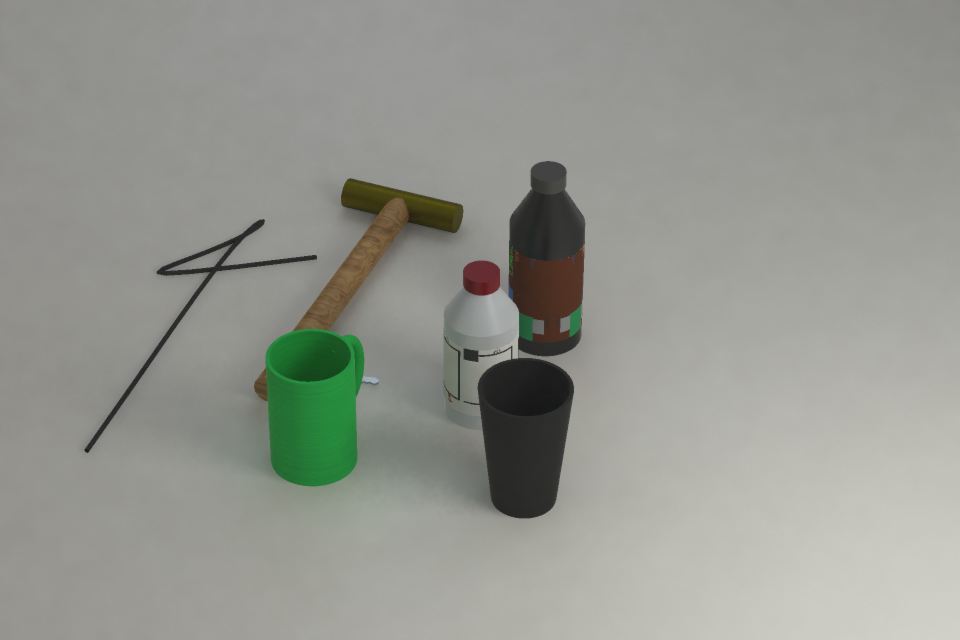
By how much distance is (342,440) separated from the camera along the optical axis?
2.25m

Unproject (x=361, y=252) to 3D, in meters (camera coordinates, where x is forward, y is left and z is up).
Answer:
(2.476, 0.105, 0.060)

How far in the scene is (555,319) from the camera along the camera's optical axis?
7.801 ft

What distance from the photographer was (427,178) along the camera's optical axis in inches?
102.83

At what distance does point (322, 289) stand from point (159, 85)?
1.223 feet

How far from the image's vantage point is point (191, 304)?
245.2cm

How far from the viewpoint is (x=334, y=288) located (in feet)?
7.99

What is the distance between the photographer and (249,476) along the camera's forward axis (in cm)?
227.5

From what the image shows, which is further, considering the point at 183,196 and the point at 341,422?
the point at 183,196

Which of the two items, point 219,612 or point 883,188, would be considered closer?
point 219,612

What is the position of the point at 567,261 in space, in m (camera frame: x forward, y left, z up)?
(2.345, -0.073, 0.049)

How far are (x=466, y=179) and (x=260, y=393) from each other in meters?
0.37

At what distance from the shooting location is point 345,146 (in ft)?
8.71

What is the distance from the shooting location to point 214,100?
2.71 meters

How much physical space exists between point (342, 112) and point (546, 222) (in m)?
0.43

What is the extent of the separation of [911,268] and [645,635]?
538 millimetres

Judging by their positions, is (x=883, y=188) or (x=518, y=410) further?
(x=883, y=188)
